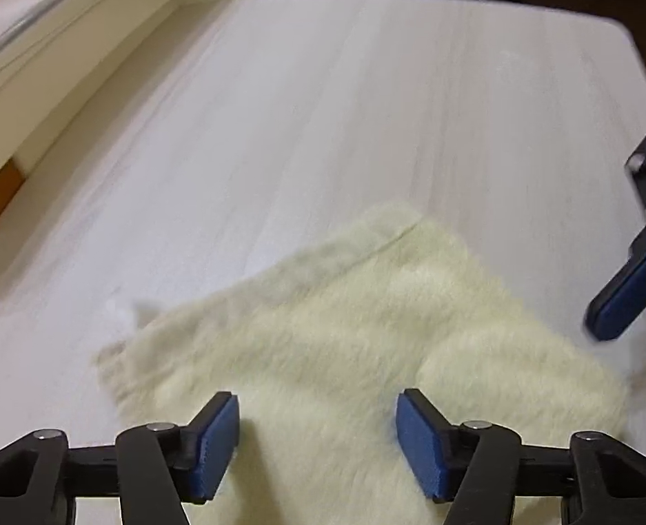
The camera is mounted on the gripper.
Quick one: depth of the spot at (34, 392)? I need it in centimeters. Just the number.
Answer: 19.4
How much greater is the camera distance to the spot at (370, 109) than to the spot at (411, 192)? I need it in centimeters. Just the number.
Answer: 4.6
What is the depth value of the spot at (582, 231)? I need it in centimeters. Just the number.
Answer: 21.5
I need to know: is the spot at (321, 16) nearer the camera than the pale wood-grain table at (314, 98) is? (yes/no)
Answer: no
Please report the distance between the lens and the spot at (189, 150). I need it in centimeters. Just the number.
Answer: 28.3
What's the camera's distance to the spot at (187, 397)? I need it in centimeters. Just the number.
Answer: 16.6
